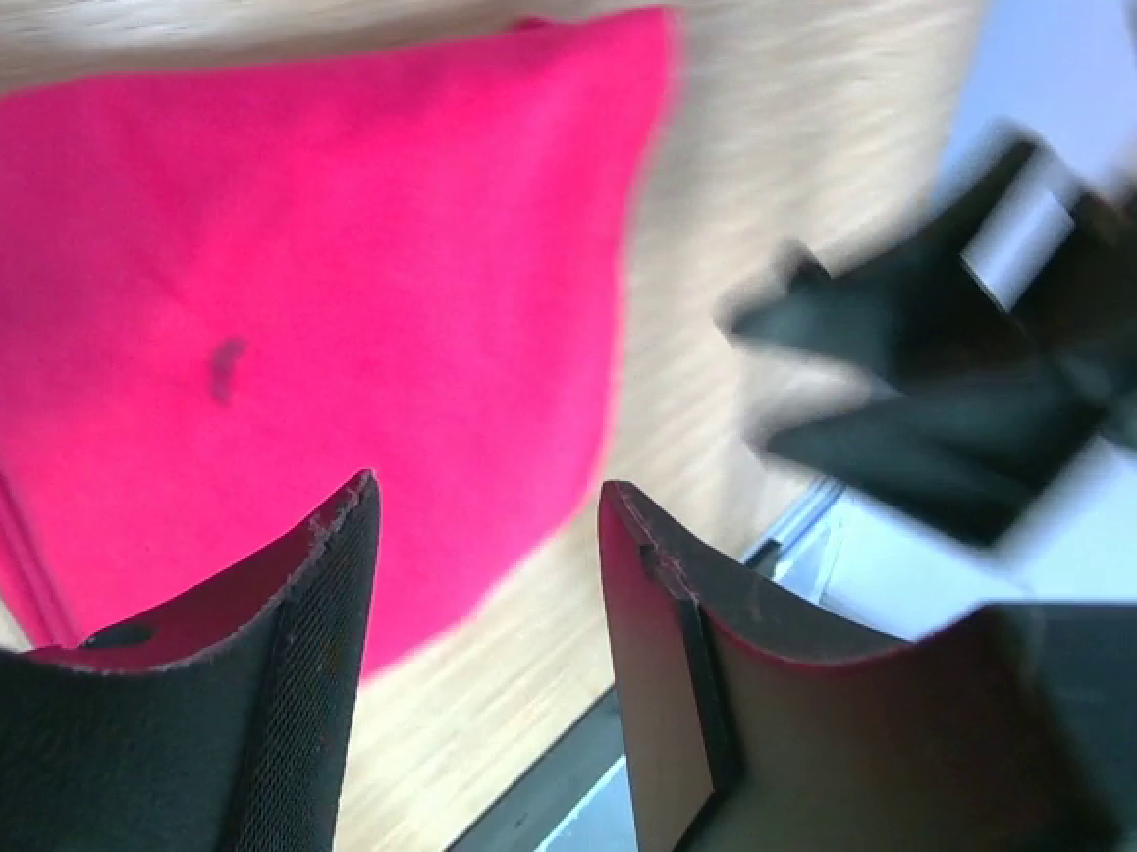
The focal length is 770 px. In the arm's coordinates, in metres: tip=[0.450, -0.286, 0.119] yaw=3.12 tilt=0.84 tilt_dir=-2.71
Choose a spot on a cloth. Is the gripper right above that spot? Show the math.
Cloth: pixel (191, 297)
Going straight down, the gripper lands at: (274, 341)
Offset right in the image ≈ -0.017 m
Offset up in the image ≈ 0.018 m
Image right, in the arm's axes = (cos(yaw), sin(yaw)) = (cos(3.12), sin(3.12)) = (-1.000, 0.022)
Image up, in the arm's axes = (-sin(yaw), cos(yaw)) = (-0.022, -1.000)
Move = offset right * image right + offset up * image up = -0.017 * (-1.000, 0.022) + 0.018 * (-0.022, -1.000) = (0.017, -0.018) m
New position = tip + move = (0.450, -0.286) + (0.017, -0.018) = (0.467, -0.304) m
Distance to move = sqrt(0.017^2 + (-0.018)^2) = 0.025 m
Lined up (within 0.02 m)? 0.025 >= 0.02, so no
